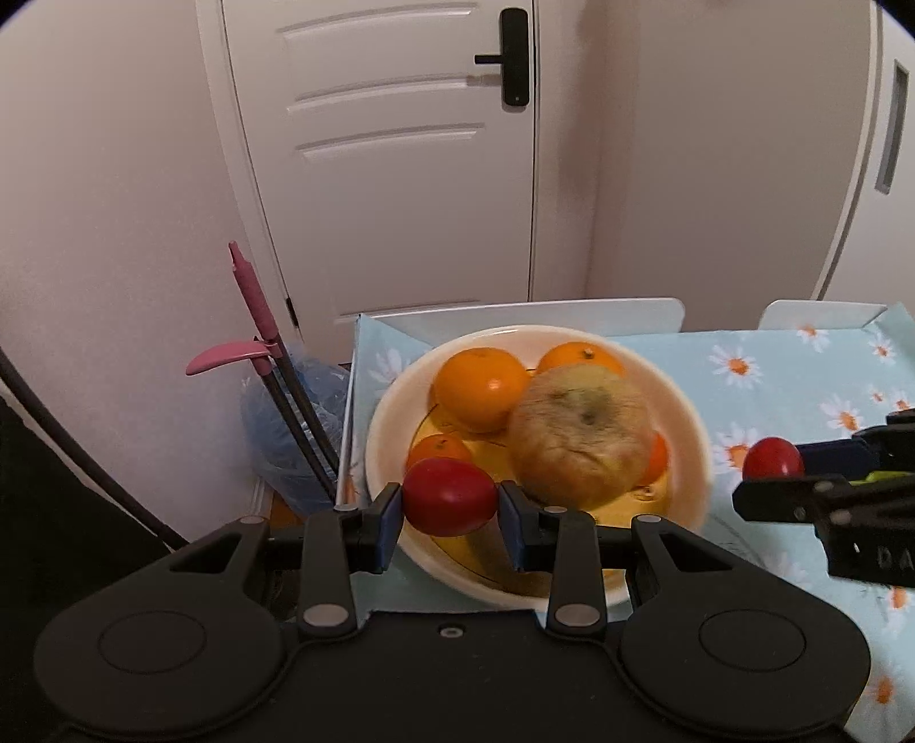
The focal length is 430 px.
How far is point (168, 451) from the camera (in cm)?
67.8
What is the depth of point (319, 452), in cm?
74.2
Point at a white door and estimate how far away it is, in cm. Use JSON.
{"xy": [401, 160], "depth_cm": 98.4}
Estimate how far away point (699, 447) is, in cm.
22.1
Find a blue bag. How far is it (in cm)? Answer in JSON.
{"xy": [264, 430], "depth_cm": 84.6}
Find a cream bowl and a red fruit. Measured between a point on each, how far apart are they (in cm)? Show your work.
Cream bowl: at (695, 435), depth ≈ 22.8 cm
Red fruit: at (449, 496), depth ≈ 14.1 cm
Difference in the image plane ≈ 14.7 cm
Depth difference = 22.8 − 14.1 = 8.7 cm
Distance = √(difference in the image plane² + depth difference²) = √(14.7² + 8.7²) = 17.1 cm
